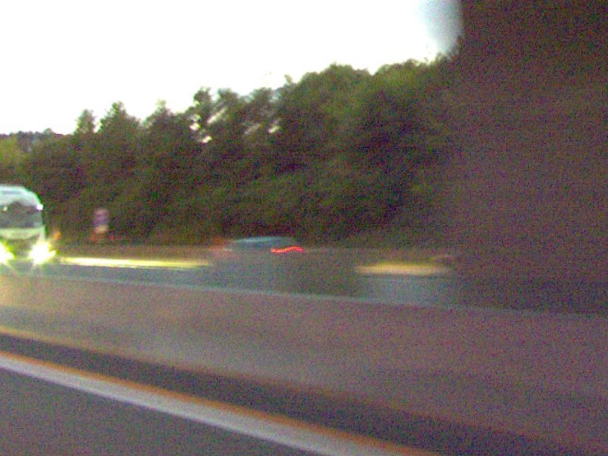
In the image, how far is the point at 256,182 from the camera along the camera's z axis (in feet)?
197

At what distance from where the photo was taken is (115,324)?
10.3 meters

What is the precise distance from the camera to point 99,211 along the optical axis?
74.0 m

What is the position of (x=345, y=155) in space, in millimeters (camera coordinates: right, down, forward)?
(2814, -4649, 54207)

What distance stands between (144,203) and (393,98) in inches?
1061

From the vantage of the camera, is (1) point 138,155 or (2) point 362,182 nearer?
(2) point 362,182

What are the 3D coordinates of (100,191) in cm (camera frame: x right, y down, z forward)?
(-1730, -317, 7555)

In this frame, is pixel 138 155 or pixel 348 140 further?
pixel 138 155

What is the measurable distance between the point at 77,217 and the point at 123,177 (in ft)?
17.1

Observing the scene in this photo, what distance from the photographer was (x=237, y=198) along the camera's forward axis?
194 feet

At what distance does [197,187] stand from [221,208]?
26.8 feet

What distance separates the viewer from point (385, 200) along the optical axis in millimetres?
48826

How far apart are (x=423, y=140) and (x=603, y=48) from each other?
3873 centimetres

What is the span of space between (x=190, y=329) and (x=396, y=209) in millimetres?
40804

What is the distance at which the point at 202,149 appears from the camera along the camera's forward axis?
69904 millimetres

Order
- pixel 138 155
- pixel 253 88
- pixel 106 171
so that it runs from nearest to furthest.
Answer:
pixel 253 88, pixel 138 155, pixel 106 171

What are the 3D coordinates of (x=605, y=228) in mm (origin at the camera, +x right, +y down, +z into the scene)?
(3167, 6, 8249)

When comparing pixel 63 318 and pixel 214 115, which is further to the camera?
pixel 214 115

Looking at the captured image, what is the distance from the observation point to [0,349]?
11.0m

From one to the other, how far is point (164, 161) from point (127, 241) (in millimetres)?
7050

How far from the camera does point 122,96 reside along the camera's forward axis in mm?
78621

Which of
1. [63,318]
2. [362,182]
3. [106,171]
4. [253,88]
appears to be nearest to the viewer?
[63,318]

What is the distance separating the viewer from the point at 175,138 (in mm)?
68769
